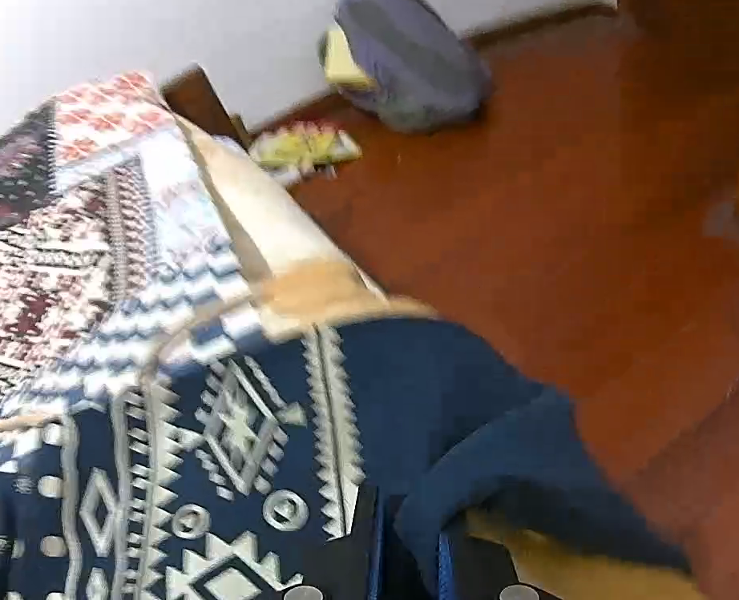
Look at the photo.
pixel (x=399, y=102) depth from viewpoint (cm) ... 112.8
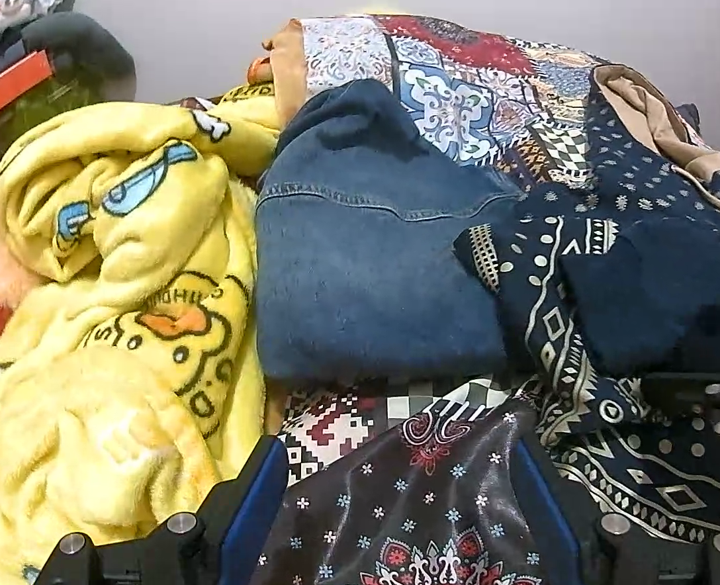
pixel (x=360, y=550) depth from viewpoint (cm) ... 15.2
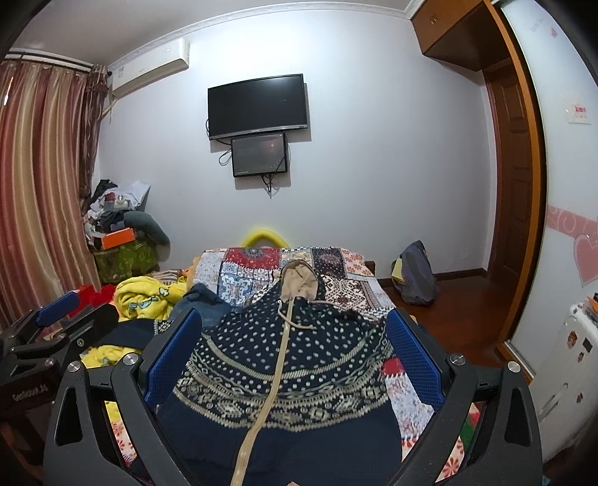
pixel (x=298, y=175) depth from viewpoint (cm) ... 159.7
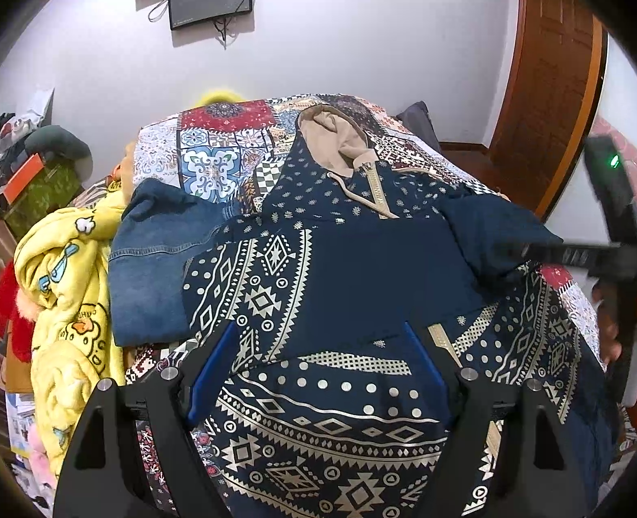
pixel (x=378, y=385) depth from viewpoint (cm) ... 17.9
